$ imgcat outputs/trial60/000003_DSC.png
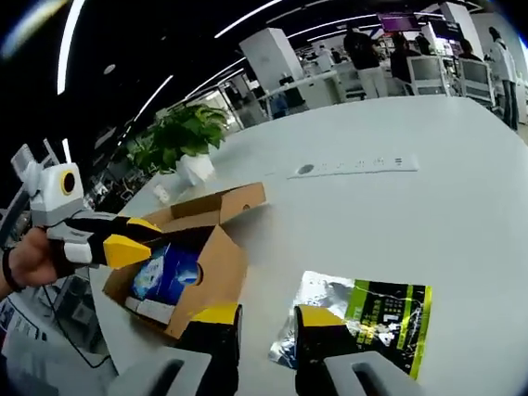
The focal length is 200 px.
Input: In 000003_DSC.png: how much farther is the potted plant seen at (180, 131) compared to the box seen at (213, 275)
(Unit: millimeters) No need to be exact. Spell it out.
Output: Three hundred eighty-four millimetres.
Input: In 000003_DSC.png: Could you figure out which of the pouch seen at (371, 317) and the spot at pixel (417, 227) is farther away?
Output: The spot at pixel (417, 227).
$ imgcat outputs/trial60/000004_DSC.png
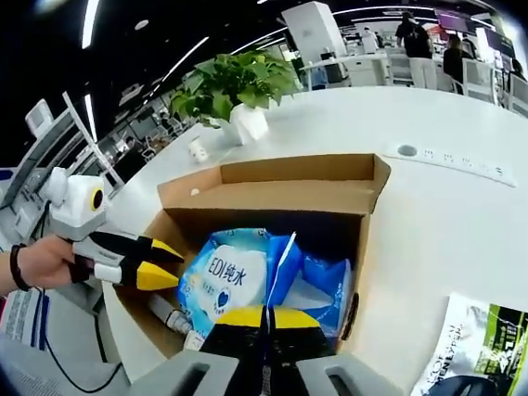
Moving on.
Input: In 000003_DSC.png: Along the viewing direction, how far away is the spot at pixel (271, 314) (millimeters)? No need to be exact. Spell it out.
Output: Two hundred twelve millimetres.
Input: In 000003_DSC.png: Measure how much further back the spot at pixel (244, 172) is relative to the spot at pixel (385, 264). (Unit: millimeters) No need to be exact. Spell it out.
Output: Four hundred sixteen millimetres.
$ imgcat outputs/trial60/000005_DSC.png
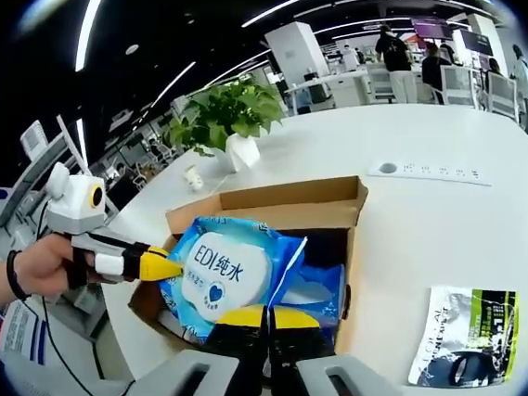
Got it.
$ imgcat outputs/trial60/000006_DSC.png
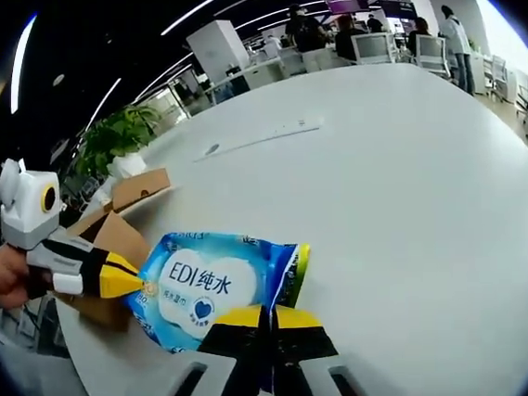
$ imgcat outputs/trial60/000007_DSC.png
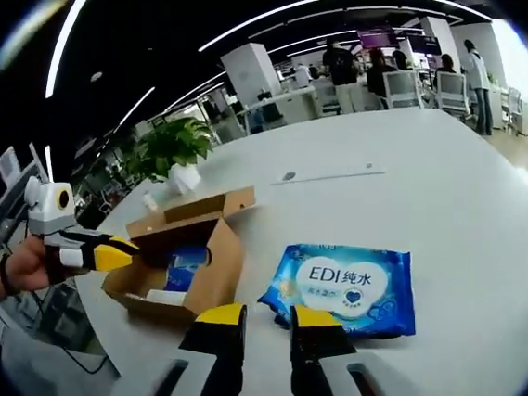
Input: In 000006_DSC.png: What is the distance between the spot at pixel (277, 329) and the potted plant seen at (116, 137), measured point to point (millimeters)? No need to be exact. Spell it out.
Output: Seven hundred forty-six millimetres.
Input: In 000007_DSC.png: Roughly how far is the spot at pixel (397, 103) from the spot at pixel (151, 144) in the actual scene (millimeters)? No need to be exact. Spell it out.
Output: Two thousand five hundred seventy millimetres.
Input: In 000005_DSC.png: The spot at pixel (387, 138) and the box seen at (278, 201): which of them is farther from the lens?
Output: The spot at pixel (387, 138).
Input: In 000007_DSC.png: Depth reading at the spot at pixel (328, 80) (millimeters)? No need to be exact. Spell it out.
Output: Two thousand four hundred seventy-eight millimetres.
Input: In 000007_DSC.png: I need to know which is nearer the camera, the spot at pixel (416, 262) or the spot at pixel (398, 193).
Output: The spot at pixel (416, 262).
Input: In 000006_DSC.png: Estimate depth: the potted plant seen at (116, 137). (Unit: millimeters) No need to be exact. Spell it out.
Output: Five hundred twenty-four millimetres.
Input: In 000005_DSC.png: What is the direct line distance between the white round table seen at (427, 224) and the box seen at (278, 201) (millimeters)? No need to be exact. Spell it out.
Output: Two hundred seventy millimetres.
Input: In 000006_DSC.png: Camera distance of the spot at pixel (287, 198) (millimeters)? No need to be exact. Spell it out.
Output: Two hundred twenty-eight millimetres.
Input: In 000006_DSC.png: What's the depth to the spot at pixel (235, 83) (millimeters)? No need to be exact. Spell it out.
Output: Four thousand fifteen millimetres.
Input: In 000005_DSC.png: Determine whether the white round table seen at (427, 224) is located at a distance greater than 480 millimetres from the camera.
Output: No.
